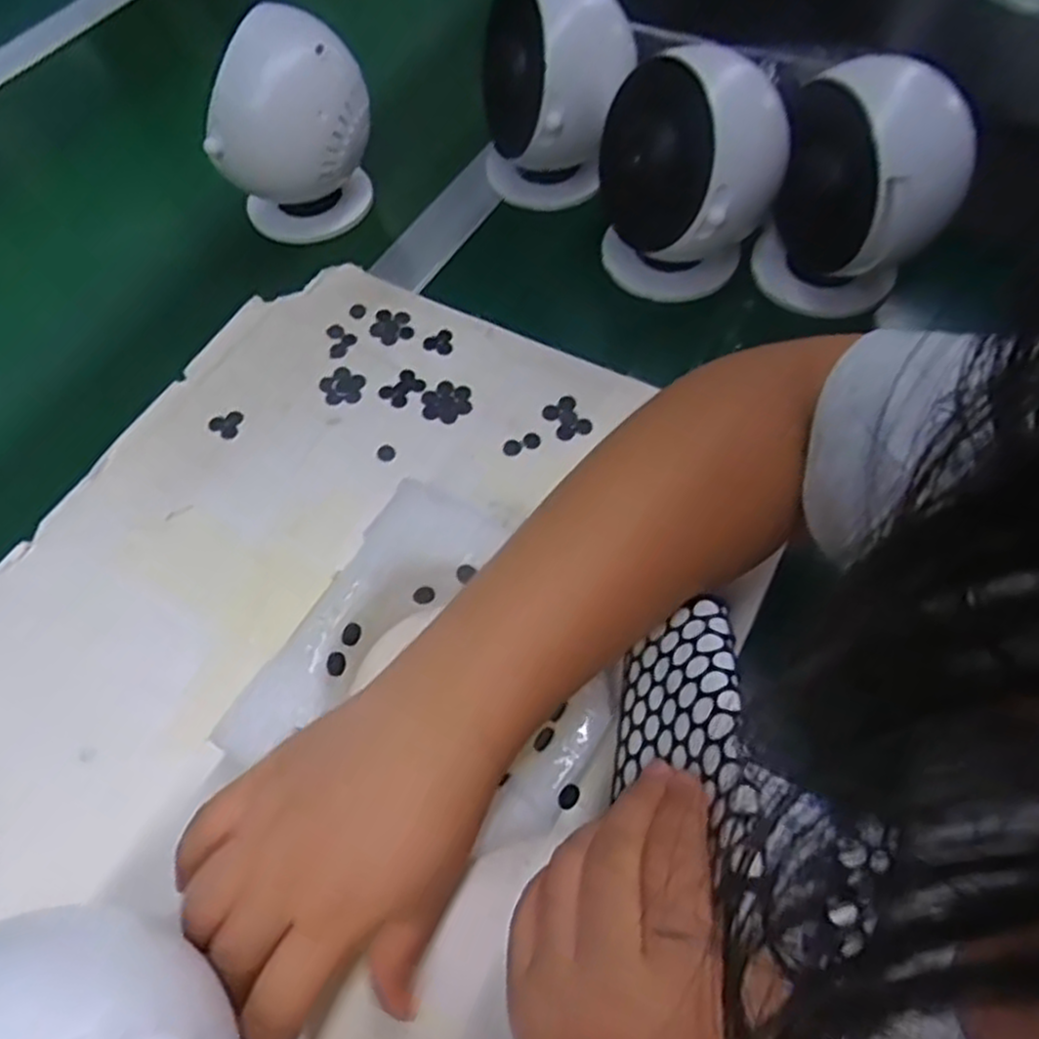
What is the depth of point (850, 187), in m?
0.404
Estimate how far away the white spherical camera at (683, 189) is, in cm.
44.3
